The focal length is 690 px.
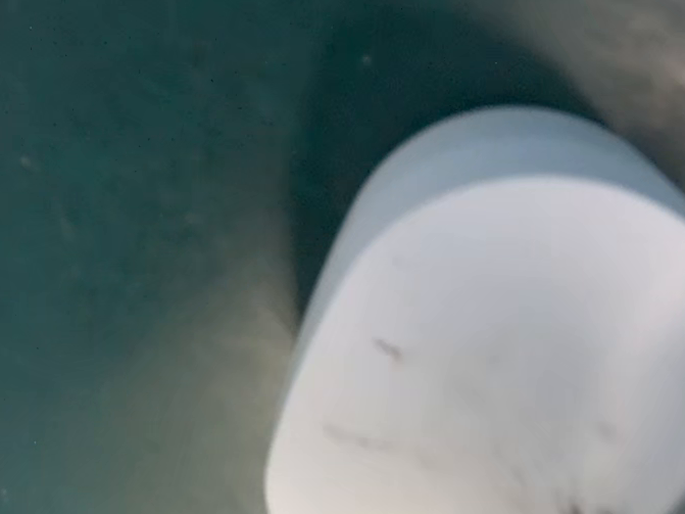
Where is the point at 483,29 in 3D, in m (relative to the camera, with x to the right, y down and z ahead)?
(0.015, -0.023, 0.074)

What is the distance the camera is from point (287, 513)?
82 mm

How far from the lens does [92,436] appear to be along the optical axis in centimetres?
11.1

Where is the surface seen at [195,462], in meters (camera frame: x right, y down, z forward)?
(-0.024, 0.030, 0.111)

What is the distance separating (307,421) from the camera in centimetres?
7.5

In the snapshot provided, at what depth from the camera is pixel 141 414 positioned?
10.7 centimetres

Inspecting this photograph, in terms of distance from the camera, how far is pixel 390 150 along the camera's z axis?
0.082 m

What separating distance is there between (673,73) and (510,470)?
1.68 inches

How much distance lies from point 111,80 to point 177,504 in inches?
2.71

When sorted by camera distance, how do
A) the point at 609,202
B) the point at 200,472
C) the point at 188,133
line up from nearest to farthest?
the point at 609,202
the point at 188,133
the point at 200,472

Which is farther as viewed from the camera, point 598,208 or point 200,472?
point 200,472

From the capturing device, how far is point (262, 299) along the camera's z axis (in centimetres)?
9.5

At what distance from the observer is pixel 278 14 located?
0.245 ft

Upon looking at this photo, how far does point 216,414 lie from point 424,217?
56mm

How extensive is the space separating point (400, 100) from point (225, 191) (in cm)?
2.5

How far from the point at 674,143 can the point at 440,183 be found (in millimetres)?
32

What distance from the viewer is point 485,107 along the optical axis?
7.9cm

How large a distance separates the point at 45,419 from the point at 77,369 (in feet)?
0.042

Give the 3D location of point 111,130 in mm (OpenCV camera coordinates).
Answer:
(-30, -15, 84)

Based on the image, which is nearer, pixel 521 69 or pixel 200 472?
pixel 521 69

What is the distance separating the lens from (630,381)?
7.0 cm

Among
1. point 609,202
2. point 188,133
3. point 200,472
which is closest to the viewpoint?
point 609,202
